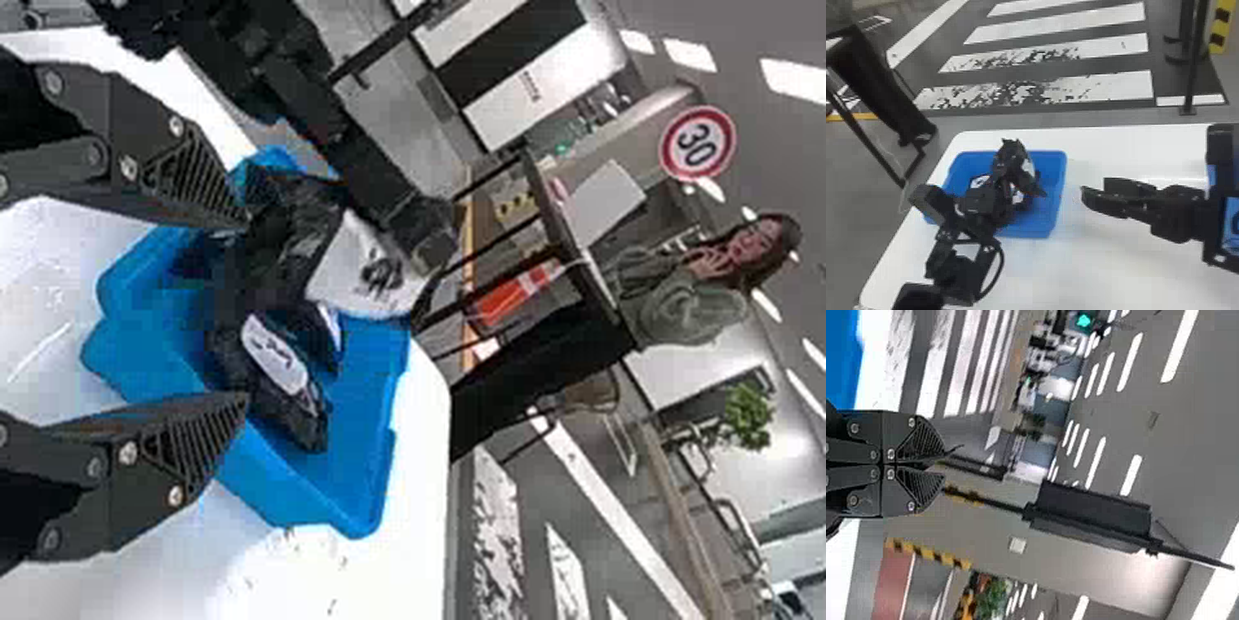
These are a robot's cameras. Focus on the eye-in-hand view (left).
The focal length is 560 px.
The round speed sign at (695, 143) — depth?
The camera is 3.277 m from the round speed sign at (695, 143).
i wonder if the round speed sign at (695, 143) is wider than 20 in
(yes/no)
no
